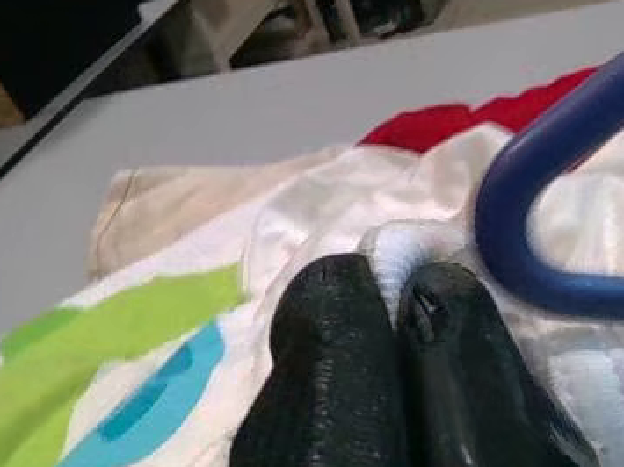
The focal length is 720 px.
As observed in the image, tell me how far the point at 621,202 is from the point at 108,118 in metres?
0.62

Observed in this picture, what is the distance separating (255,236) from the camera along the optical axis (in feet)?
1.18

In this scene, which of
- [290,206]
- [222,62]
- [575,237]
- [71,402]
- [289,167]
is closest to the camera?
[575,237]

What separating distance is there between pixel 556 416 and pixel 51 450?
22.3cm

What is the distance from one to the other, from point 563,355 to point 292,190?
0.871 feet

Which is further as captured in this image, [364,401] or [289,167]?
[289,167]

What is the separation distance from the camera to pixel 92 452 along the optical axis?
0.23m

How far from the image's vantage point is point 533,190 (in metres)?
0.09

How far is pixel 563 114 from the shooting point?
0.08 m

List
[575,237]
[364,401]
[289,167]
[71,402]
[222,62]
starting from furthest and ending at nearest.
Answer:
[222,62]
[289,167]
[71,402]
[575,237]
[364,401]

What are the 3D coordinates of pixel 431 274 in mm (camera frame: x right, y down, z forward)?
(15, 5, 88)

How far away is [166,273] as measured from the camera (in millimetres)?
367

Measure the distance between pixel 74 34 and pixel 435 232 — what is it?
0.87 metres

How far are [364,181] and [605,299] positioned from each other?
0.24 m

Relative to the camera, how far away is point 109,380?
274mm

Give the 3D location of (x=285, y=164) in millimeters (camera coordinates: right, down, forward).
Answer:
(-19, -50, 513)

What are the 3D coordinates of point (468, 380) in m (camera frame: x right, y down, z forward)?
(0.015, 0.014, 0.068)

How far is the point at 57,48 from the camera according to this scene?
852 millimetres

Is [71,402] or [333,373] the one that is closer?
[333,373]

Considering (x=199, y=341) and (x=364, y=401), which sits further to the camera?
(x=199, y=341)

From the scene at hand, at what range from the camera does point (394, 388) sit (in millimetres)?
69

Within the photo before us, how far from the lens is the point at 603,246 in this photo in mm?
218
